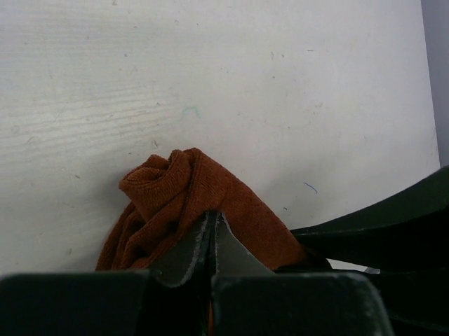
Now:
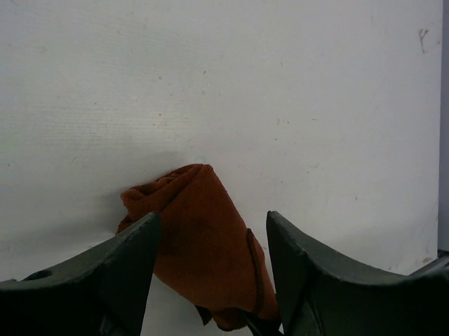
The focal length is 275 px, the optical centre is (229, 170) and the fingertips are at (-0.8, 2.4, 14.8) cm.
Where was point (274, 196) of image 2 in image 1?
[283, 146]
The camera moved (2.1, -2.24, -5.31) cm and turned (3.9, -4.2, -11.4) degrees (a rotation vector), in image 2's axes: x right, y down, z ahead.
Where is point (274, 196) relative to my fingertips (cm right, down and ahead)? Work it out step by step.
Match in image 1: (283, 146)
Lens distortion: small
With the camera's turn undone = (283, 146) rotated by (-3.9, 4.2, 11.4) degrees = (306, 178)
Parallax in x = 306 - 274 = 32 px
Pixels from centre = 306 - 229 = 77 px
Depth = (focal length × move right - pixels from centre × move ahead) / parallax = (275 × 2.1 - 77 × (-5.31)) / 32 = (577.5 - (-408.87)) / 32 = 986.37 / 32 = 30.8 cm
Right of the camera = (x - centre x) × depth / focal length = (274 - 229) × 30.8 / 275 = 5.0 cm
Down from the camera = (y - centre y) × depth / focal length = (196 - 170) × 30.8 / 275 = 2.9 cm
From the fingertips = (right, down, depth) - fingertips = (5.0, 2.9, 30.8) - (-0.8, 2.4, 14.8) = (5.8, 0.5, 16.0) cm
Between the fingers? no
